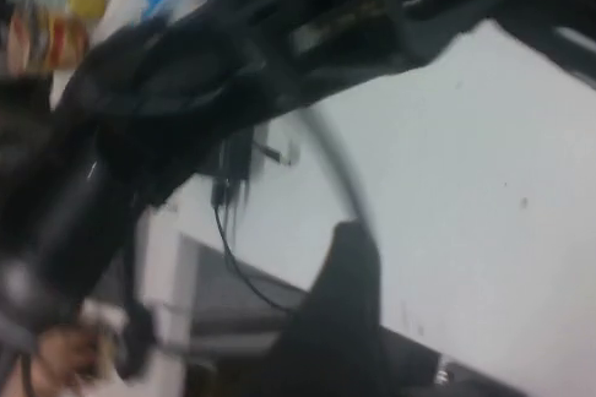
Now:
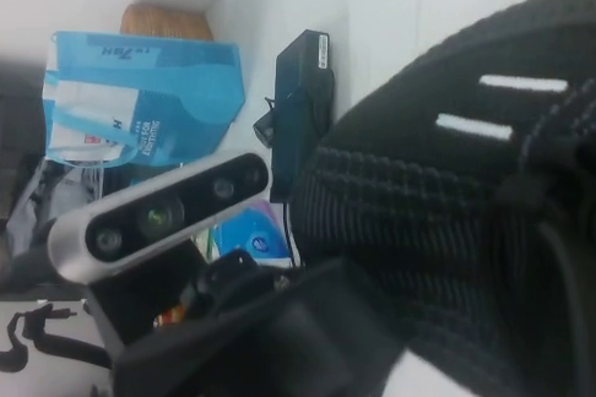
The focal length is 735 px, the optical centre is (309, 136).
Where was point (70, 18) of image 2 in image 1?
out of view
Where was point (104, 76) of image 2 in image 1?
out of view
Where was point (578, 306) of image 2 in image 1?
on the gripper
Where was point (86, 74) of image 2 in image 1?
out of view
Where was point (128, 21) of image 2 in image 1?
out of view
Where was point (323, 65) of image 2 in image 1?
out of view
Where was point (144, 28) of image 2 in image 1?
out of view
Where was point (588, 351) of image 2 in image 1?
on the gripper
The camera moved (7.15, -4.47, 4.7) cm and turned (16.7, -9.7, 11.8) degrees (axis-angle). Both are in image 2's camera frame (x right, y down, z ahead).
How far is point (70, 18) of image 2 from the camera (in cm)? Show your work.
Match in image 1: out of view, so can't triangulate
Depth by eye ≈ 125.0 cm
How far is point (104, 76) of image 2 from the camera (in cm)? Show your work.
Match in image 1: out of view, so can't triangulate
Depth by eye ≈ 103.3 cm
